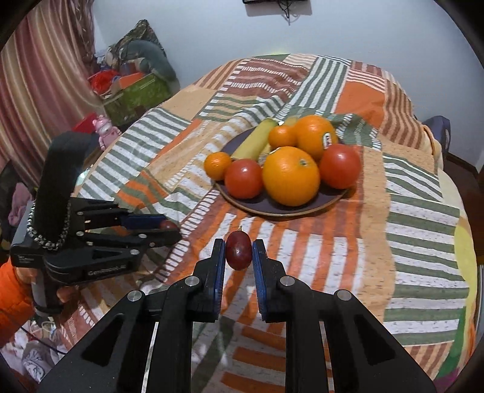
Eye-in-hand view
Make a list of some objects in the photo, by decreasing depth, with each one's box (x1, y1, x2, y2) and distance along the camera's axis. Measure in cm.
green box: [103, 74, 171, 126], 112.2 cm
pink plush toy: [93, 115, 122, 151], 74.8 cm
green banana: [231, 118, 278, 161], 24.3 cm
large orange: [204, 152, 232, 181], 22.4 cm
dark round plate: [215, 128, 346, 218], 20.9 cm
red tomato: [224, 159, 263, 199], 19.9 cm
large orange: [268, 125, 297, 149], 19.8 cm
large orange: [293, 115, 338, 161], 19.5 cm
large orange: [262, 147, 320, 206], 17.2 cm
red tomato: [319, 144, 362, 189], 16.4 cm

